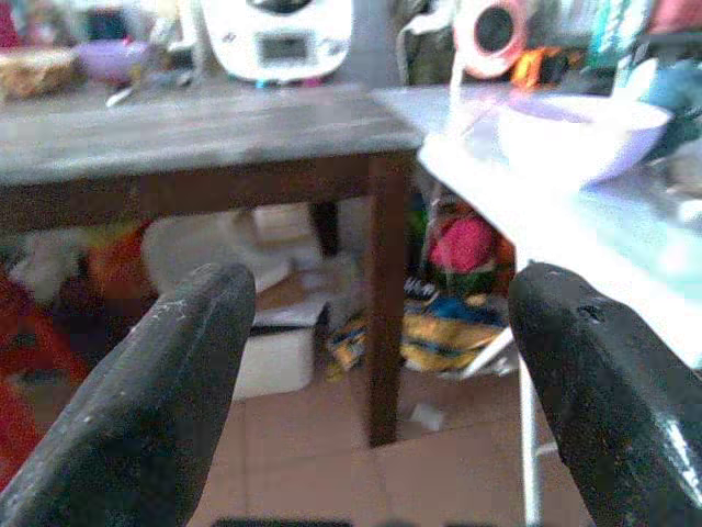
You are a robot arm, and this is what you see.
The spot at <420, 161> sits 23.7in from the camera.
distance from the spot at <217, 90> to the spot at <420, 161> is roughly 17.9in
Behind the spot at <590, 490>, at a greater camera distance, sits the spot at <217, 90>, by 30.1in.
